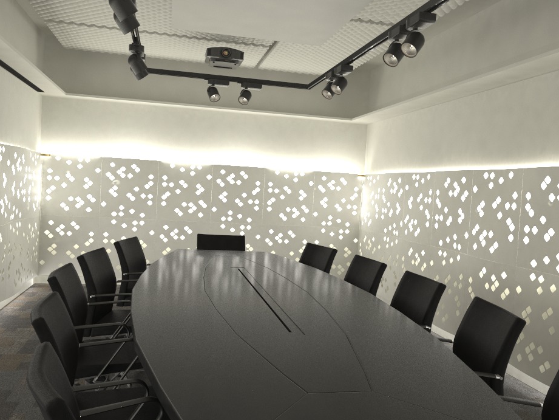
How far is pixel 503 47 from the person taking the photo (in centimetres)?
392

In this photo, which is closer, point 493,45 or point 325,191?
point 493,45

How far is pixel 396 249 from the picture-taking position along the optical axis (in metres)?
5.42

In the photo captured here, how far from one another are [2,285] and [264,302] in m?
2.99

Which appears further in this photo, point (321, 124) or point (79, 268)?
point (321, 124)

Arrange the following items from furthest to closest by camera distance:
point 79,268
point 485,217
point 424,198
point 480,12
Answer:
point 79,268 → point 424,198 → point 480,12 → point 485,217

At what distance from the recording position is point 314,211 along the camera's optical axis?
20.8 feet

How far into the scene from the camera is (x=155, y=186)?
5.95 metres

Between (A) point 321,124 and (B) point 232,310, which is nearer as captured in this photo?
(B) point 232,310

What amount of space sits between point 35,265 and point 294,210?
290 cm

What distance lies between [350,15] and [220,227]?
3583 millimetres

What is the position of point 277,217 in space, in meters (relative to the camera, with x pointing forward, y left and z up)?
(6.23, 0.03, -0.09)

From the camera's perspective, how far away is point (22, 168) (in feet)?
16.0

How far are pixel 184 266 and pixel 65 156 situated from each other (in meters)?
3.04

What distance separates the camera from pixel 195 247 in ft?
19.9

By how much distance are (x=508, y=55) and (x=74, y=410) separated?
3.68 m

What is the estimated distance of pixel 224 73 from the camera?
20.3ft

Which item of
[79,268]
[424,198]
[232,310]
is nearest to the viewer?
[232,310]

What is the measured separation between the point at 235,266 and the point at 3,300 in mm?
2515

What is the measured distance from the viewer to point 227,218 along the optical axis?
628 centimetres

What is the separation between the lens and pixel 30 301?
16.5 ft

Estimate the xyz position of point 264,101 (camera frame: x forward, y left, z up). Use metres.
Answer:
(6.29, 0.17, 1.26)

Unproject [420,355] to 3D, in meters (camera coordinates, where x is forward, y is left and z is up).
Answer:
(1.78, -0.47, -0.48)
